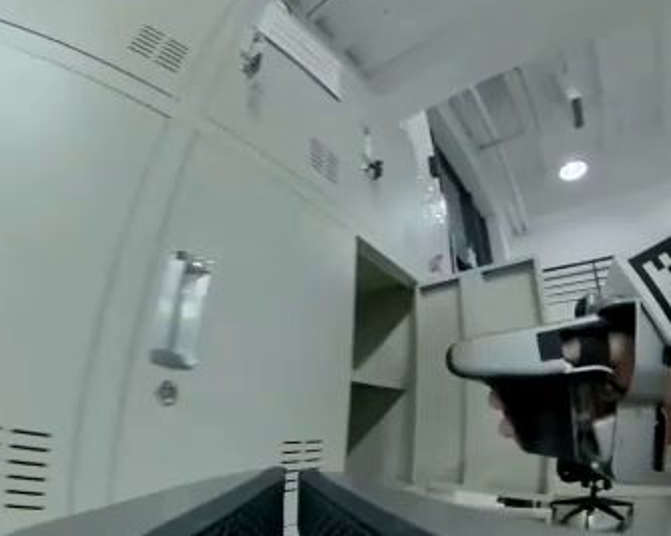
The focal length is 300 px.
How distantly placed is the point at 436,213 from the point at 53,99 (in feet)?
3.861

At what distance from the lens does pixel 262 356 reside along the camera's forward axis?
0.304m

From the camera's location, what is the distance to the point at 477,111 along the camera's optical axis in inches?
165.10

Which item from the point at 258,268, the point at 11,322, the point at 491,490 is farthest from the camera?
the point at 491,490

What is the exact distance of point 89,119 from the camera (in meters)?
0.223

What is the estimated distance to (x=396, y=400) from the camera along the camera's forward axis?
63.5cm

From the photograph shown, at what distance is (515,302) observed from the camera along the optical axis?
533mm

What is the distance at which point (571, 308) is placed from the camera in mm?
5196

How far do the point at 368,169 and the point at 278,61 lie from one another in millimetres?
261

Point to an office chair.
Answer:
(593, 506)

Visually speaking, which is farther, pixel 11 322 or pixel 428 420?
pixel 428 420

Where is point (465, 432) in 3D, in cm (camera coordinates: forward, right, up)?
(49.8, 25.1, -29.5)

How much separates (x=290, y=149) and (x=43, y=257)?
0.348 m

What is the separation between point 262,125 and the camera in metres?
0.406

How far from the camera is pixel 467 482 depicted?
0.447 m

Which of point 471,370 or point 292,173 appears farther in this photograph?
point 292,173

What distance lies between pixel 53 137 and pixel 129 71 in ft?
0.414

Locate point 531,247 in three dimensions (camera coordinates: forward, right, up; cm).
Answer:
(597.1, 406.7, 52.5)
